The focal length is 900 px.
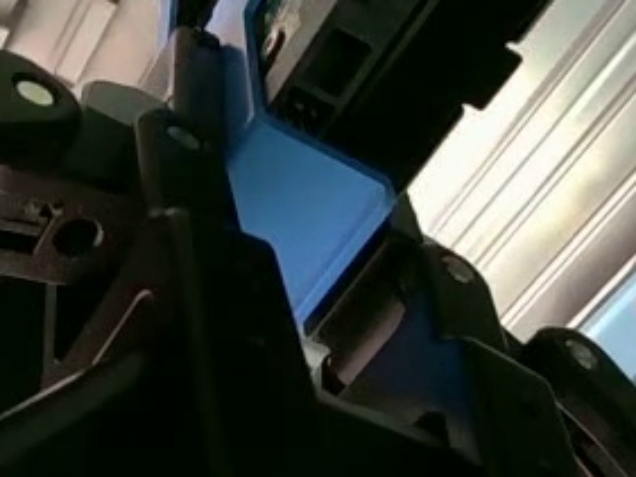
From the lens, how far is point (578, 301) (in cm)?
58.5

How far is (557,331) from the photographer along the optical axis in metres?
0.13

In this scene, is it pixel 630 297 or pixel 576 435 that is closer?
pixel 576 435

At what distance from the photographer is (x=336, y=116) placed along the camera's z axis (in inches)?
5.26

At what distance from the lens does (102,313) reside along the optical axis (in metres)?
0.10

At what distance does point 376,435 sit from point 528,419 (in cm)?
1.8

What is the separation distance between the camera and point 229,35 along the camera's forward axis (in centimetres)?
16.0

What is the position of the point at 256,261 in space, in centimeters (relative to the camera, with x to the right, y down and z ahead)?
(-0.7, 0.2, 9.7)

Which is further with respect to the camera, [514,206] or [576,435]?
[514,206]

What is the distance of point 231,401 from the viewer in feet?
0.26

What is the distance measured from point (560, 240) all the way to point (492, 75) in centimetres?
44.4

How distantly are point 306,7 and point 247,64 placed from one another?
13 mm

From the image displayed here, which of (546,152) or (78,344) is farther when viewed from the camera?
(546,152)

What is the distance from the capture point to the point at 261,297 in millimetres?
93

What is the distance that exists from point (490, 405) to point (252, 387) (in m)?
0.03

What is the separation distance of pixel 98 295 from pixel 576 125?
17.56 inches

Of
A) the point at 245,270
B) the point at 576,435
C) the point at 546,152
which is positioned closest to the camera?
the point at 245,270

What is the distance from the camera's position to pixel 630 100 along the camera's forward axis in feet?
1.68

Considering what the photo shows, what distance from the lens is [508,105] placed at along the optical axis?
19.93 inches

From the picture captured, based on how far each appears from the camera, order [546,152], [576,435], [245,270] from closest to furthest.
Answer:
[245,270] < [576,435] < [546,152]

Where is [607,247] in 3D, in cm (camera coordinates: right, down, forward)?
(17.2, 0.5, 56.4)

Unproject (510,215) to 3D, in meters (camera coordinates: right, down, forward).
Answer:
(0.112, -0.014, 0.547)

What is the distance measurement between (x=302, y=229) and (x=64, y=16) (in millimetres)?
355
